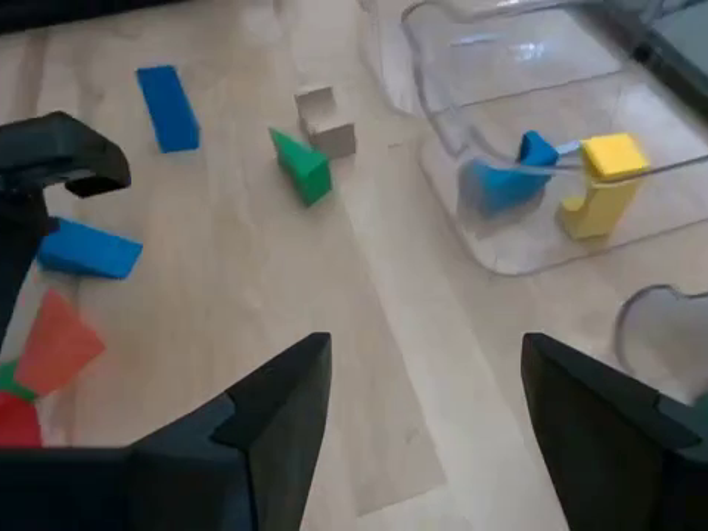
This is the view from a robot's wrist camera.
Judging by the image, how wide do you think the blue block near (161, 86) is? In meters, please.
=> 0.031 m.
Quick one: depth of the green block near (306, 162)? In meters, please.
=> 0.336 m.
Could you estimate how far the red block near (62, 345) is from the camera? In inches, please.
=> 10.4 in.
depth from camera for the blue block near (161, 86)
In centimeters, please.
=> 36.0 cm.
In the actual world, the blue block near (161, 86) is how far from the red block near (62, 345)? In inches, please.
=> 8.0 in.
